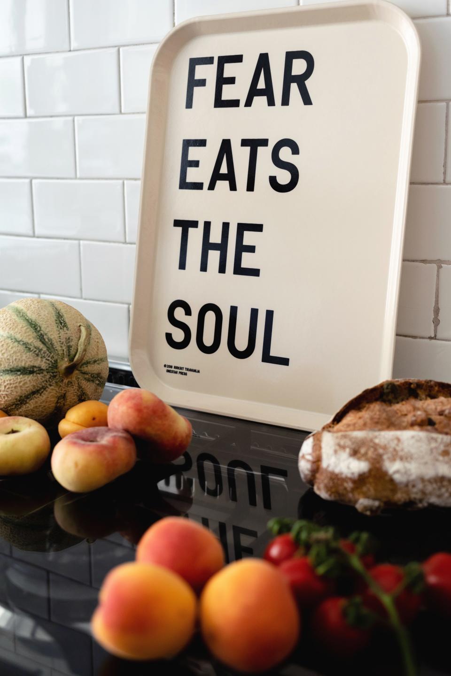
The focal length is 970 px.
The cherry tomato at pixel x=389, y=586 is at a depth of 47.3 centimeters.
Pixel x=269, y=94 sits 72.7 centimeters from the camera.
The camera sees the pale yellow peach at pixel x=92, y=458 at a depth of 60.3 centimeters.
The segment joining the pale yellow peach at pixel x=92, y=458 and the cherry tomato at pixel x=389, y=586 has a length of 21.3 centimeters.
